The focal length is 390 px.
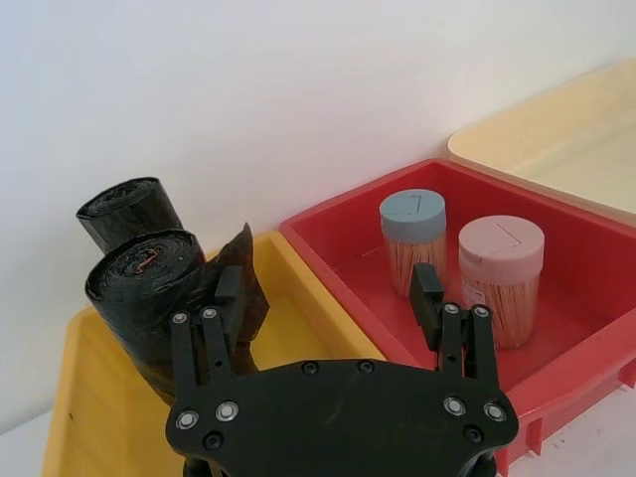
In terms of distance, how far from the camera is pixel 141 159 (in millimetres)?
292

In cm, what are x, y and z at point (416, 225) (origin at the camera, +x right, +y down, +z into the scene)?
(7.4, -1.1, 29.1)

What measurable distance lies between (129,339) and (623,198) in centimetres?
47.4

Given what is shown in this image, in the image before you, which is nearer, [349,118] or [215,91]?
[215,91]

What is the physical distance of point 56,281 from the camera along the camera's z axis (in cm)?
29.8

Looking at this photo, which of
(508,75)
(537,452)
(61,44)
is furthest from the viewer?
(508,75)

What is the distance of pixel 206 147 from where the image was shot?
310 mm

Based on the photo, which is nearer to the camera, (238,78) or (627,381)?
(627,381)

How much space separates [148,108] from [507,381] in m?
0.311

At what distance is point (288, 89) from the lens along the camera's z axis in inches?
12.65

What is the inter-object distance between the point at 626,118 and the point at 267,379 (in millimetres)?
626

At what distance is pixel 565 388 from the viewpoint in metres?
0.168

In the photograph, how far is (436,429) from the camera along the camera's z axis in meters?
0.100

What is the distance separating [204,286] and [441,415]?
99 mm

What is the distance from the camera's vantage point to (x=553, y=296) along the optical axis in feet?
0.997

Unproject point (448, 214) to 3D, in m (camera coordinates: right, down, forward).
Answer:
(0.136, -0.027, 0.403)

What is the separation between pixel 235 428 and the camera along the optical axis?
0.336 feet

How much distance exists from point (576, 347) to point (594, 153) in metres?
0.399

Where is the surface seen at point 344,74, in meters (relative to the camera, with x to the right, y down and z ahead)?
(0.024, -0.144, 0.338)

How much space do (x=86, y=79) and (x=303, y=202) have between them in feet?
0.632

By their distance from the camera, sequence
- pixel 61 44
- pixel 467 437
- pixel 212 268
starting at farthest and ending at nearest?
pixel 61 44
pixel 212 268
pixel 467 437

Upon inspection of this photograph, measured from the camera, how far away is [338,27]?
32.0 centimetres

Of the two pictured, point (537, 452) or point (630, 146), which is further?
point (630, 146)
